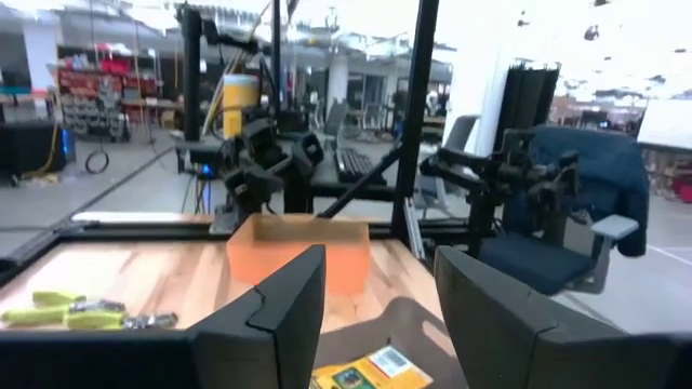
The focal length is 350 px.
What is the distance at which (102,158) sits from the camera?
12.715 feet

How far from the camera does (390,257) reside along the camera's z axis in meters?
0.763

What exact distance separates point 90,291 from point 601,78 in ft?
13.734

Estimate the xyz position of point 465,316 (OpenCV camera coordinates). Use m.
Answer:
(0.028, 0.029, 0.084)

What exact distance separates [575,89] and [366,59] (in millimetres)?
2245

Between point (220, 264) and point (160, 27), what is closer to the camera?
point (220, 264)

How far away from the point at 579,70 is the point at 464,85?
3.615 ft

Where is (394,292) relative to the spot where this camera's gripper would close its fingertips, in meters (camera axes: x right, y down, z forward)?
(0.071, 0.152, 0.520)

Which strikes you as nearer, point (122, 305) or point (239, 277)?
point (122, 305)

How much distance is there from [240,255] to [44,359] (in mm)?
590

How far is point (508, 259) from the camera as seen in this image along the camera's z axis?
142.4cm

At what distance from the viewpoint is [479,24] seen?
348.7cm

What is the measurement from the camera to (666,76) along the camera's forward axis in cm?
292.0

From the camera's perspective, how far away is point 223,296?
567 mm

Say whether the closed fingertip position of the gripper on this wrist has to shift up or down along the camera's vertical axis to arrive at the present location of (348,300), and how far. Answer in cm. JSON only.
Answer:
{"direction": "down", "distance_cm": 15.6}

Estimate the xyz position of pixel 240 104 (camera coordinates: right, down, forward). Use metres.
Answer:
(-0.344, -0.296, 1.109)

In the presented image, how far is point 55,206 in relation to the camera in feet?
8.582

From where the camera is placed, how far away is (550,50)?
11.734 feet

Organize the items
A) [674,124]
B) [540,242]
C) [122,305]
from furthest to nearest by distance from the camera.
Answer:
1. [674,124]
2. [540,242]
3. [122,305]

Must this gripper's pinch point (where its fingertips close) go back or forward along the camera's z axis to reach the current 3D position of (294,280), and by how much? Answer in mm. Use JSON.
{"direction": "back", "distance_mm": 30}

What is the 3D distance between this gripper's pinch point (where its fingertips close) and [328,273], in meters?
0.515

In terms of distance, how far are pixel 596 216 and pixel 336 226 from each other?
126.2cm

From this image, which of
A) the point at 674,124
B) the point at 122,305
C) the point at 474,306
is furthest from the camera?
the point at 674,124

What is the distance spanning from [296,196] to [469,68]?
325.3cm

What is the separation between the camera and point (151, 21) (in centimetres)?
390.9

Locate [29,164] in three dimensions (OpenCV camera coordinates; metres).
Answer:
(-2.864, -0.292, 3.107)
